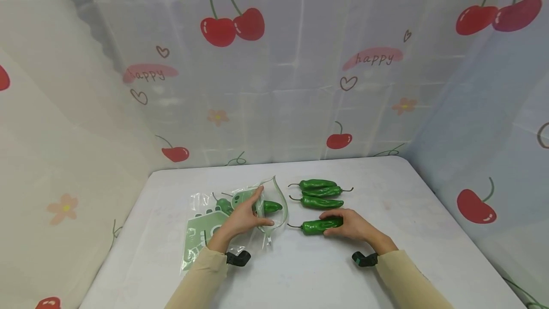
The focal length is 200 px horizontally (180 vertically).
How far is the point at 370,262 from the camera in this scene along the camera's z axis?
1.556 feet

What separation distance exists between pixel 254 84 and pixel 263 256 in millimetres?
527

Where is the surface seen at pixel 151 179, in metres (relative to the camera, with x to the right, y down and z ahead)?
(-0.459, 0.106, 0.775)

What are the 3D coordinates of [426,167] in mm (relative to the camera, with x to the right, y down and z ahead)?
(542, 50, 719)

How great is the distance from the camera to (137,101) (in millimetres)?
605

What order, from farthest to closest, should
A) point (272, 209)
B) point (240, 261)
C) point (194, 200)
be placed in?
point (194, 200) → point (272, 209) → point (240, 261)

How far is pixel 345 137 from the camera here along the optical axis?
0.76m

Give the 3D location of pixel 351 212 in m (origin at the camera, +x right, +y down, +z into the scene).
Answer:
(0.211, 0.174, 0.549)

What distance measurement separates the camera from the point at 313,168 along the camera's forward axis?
0.79 meters

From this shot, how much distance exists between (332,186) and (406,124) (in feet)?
1.18

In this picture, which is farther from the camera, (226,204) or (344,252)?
(226,204)

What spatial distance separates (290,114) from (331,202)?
0.33 m

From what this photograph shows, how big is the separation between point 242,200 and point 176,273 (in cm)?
25.9

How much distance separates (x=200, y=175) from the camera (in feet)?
2.61

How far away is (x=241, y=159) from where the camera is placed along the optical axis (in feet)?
2.66

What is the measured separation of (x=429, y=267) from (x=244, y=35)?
75.5cm

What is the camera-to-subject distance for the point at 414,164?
76.6 cm

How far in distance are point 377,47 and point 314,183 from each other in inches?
18.30

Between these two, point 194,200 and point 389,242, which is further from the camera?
point 194,200

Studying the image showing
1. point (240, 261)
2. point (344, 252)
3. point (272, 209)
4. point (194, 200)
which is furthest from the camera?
point (194, 200)

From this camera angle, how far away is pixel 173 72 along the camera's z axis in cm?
53.8

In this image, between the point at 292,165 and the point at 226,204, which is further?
the point at 292,165

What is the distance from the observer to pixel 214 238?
0.47 m
